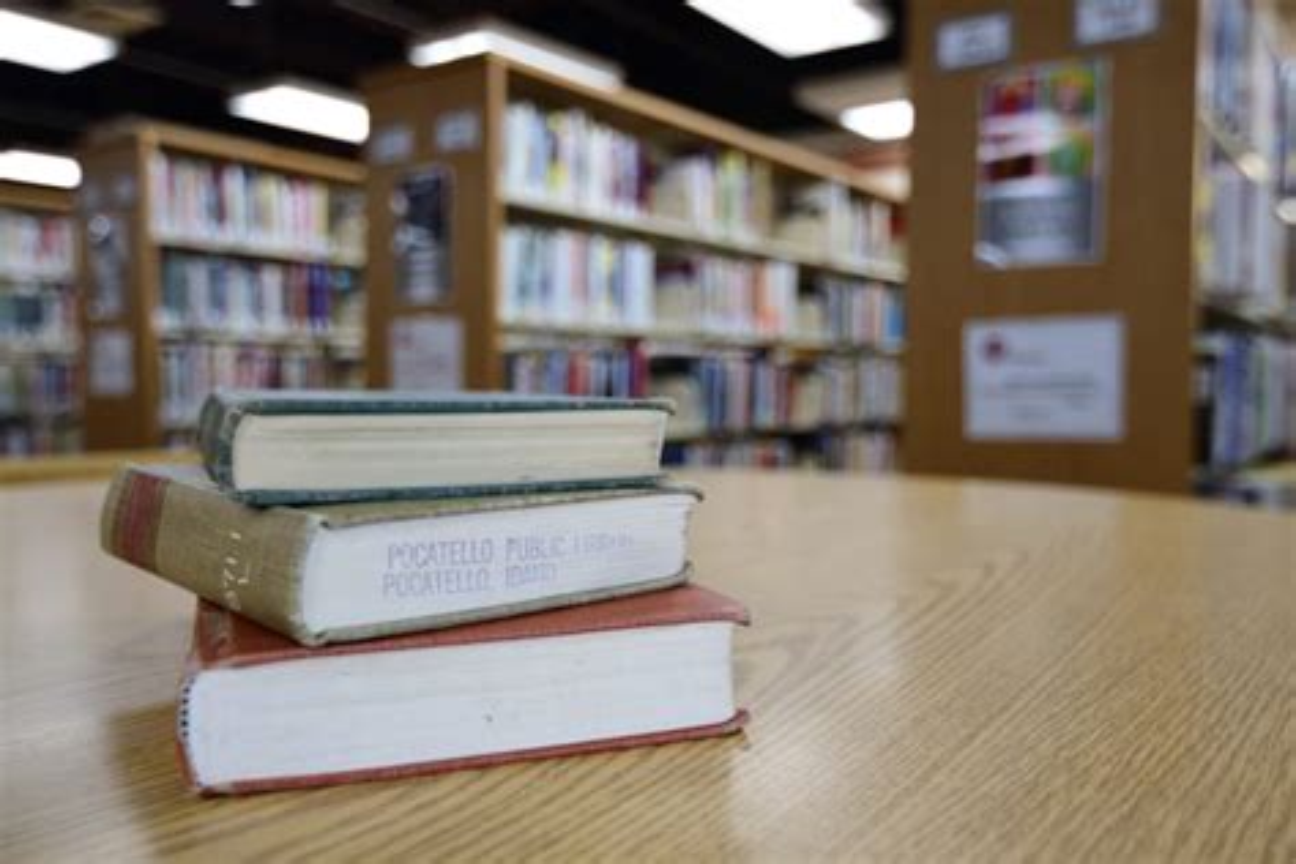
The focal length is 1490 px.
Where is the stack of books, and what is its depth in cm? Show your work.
Position in the image: (425, 583)
Edge pixels: (108, 550), (742, 611)
Size in the image = √((742 - 108)² + (611 - 550)²) = 637 px
Physical size ≈ 16.4 cm
Distance = focal length · physical size / size in the image = 1490 · 16.4 / 637 = 38.4 cm
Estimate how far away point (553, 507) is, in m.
0.406
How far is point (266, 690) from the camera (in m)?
0.355
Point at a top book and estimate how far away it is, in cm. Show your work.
Position in the image: (425, 441)
Edge pixels: (200, 447), (660, 441)
Size in the image = √((660 - 200)² + (447 - 441)²) = 460 px
Physical size ≈ 12.2 cm
Distance = focal length · physical size / size in the image = 1490 · 12.2 / 460 = 39.5 cm
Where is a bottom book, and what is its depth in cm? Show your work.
Position in the image: (457, 690)
Edge pixels: (179, 728), (731, 663)
Size in the image = √((731 - 179)² + (728 - 663)²) = 556 px
Physical size ≈ 14.0 cm
Distance = focal length · physical size / size in the image = 1490 · 14.0 / 556 = 37.5 cm
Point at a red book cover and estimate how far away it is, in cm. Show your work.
Position in the image: (616, 613)
Edge pixels: (184, 690), (747, 619)
Size in the image = √((747 - 184)² + (690 - 619)²) = 567 px
Physical size ≈ 14.7 cm
Distance = focal length · physical size / size in the image = 1490 · 14.7 / 567 = 38.6 cm
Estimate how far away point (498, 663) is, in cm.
37.9
